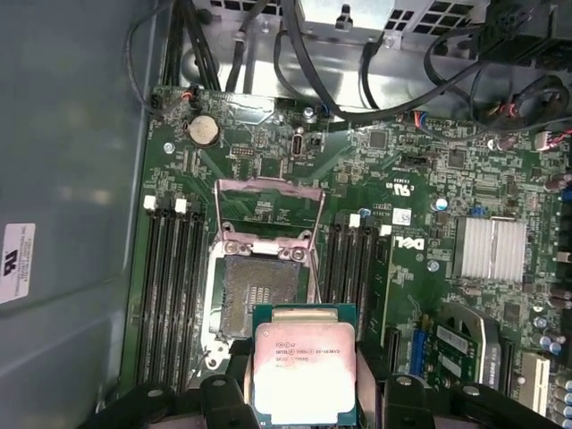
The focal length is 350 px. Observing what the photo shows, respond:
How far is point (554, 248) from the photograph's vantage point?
25.6 centimetres

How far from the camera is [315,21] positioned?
0.171 m

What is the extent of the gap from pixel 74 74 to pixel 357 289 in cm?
20.5

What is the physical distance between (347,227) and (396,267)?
0.048 m

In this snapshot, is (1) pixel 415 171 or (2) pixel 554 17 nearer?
(2) pixel 554 17

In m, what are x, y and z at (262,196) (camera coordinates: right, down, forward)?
(-0.017, -0.016, 0.251)

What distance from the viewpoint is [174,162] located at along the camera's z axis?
9.81 inches

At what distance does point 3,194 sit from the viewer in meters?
0.124

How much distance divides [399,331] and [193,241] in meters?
0.156

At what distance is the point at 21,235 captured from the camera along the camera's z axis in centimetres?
13.7

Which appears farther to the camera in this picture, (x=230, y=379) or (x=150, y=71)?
(x=150, y=71)

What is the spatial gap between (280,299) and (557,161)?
22.7 centimetres

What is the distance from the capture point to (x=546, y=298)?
25.5 cm

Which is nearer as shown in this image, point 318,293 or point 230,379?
point 230,379

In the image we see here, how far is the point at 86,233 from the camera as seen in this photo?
0.186 metres

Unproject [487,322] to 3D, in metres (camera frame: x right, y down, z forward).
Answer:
(0.108, 0.055, 0.187)

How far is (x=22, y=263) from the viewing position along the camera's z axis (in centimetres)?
14.0

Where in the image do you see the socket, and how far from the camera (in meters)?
[259,290], 0.246 meters

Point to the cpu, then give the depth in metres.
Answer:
(306, 375), 0.144 metres
